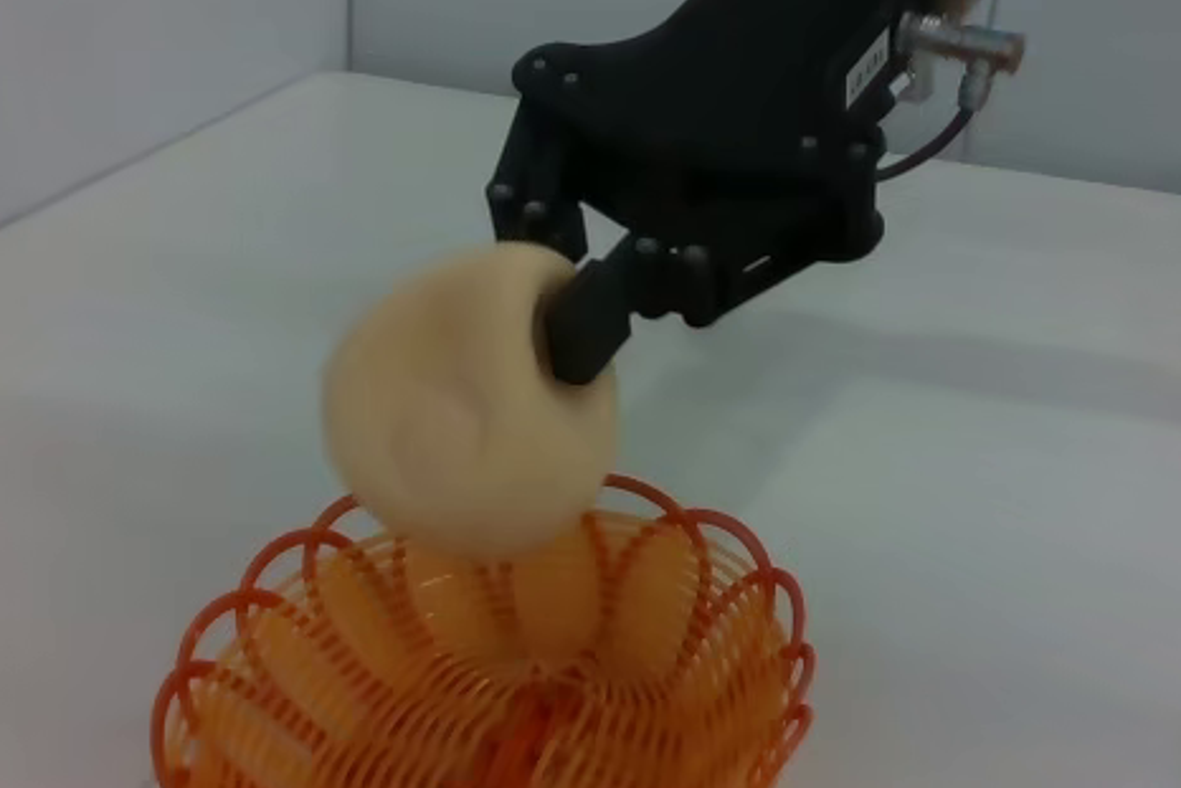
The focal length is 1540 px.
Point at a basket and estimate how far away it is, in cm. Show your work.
Location: (444, 771)
Edge pixels: (157, 775), (809, 721)
Size in pixels = √((809 - 157)² + (775 - 721)²) = 654 px
Physical size ≈ 13.5 cm
Depth = focal length × physical size / size in pixels = 1540 × 13.5 / 654 = 31.8 cm
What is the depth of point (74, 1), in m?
0.669
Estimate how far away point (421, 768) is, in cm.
34.2
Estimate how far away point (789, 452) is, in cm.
52.5
